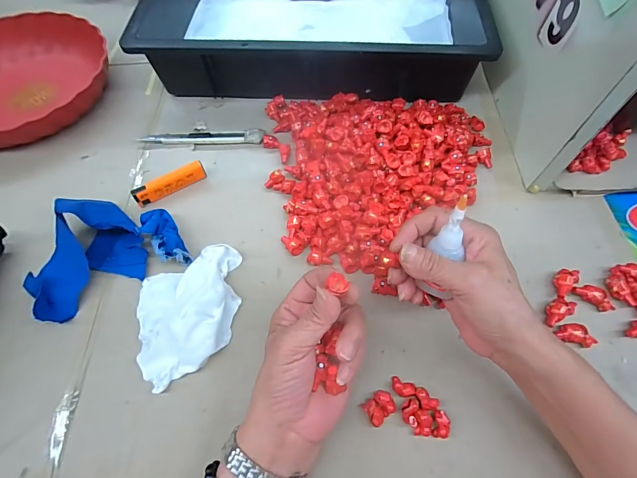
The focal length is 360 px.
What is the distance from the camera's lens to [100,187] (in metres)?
0.437

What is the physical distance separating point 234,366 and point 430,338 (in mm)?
184

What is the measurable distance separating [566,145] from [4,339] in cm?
57.4

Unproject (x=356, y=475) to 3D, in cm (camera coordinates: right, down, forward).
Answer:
(3.2, 19.1, 30.8)

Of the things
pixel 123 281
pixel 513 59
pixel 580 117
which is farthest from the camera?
pixel 513 59

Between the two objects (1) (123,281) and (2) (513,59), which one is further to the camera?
(2) (513,59)

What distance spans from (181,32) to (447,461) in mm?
621

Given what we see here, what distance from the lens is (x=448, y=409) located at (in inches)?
12.57

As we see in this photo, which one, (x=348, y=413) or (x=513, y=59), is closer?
(x=348, y=413)

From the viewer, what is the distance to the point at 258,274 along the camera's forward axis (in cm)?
37.9

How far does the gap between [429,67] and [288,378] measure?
15.68 inches

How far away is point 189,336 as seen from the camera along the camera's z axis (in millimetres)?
328

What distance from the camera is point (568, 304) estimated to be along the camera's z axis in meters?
0.341

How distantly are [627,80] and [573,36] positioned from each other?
8.7cm

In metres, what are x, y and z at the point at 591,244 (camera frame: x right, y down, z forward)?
(0.299, 0.005, 0.383)

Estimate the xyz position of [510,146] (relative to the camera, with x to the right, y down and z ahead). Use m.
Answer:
(0.249, -0.120, 0.447)

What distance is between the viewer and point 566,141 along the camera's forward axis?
342 millimetres

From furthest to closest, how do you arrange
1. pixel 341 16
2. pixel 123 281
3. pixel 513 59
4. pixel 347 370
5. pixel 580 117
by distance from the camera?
pixel 341 16 → pixel 513 59 → pixel 123 281 → pixel 580 117 → pixel 347 370

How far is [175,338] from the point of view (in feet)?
1.078

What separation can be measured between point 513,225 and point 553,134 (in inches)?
4.12

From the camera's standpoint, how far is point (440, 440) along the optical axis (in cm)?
31.3

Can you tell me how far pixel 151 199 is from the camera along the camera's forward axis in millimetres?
409

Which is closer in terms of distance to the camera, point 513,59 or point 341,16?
point 513,59
